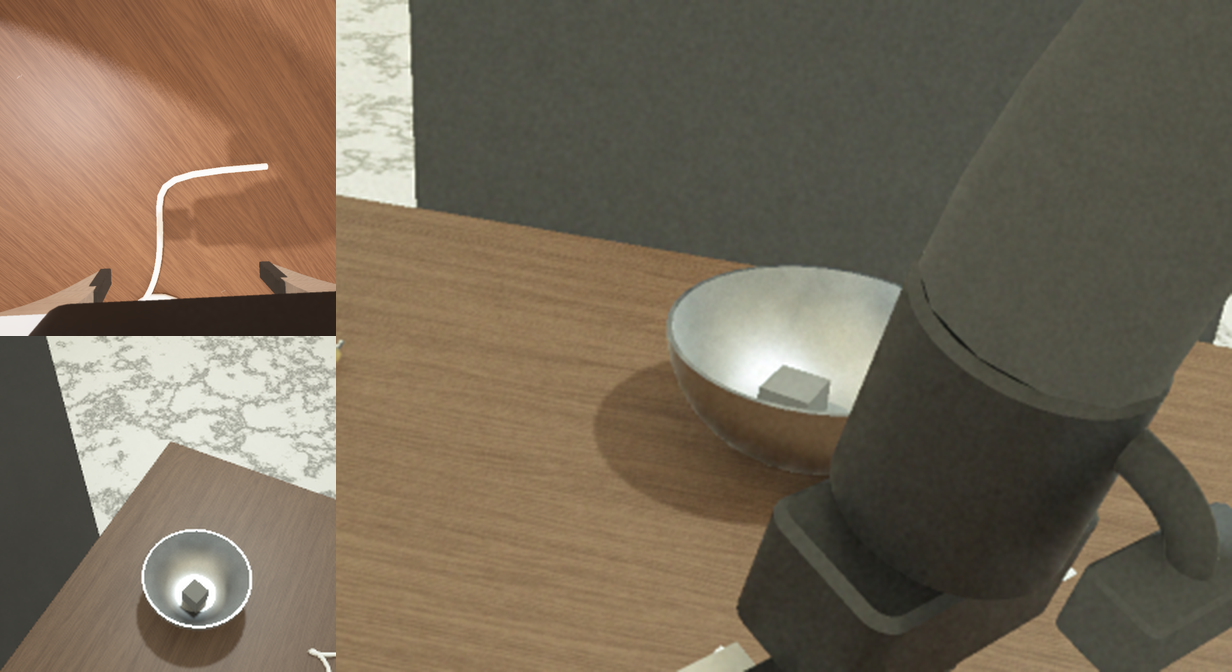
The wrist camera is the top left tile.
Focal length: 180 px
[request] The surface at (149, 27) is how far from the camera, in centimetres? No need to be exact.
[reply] 16 cm
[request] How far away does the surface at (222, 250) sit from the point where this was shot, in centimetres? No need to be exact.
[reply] 21 cm
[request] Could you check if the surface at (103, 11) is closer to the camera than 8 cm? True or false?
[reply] false
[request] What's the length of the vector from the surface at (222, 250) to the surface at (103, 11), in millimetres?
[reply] 267 mm
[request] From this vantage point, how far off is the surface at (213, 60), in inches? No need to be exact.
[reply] 7 in
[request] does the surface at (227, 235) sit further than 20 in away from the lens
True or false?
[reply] false
